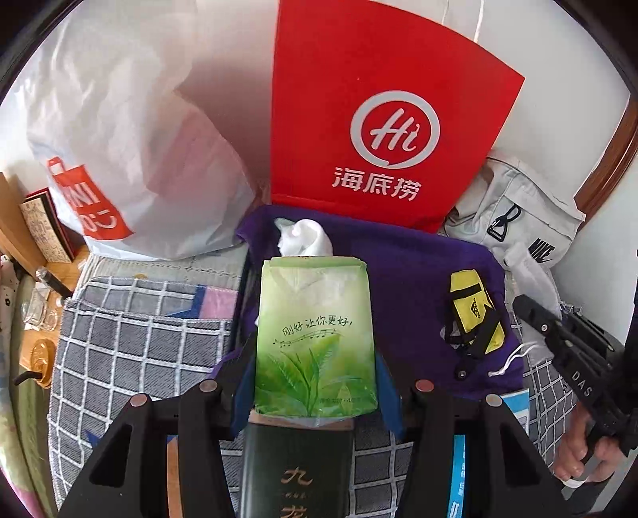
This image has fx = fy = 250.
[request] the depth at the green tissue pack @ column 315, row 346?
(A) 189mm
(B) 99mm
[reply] B
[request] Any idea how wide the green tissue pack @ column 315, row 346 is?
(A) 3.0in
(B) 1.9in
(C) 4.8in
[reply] B
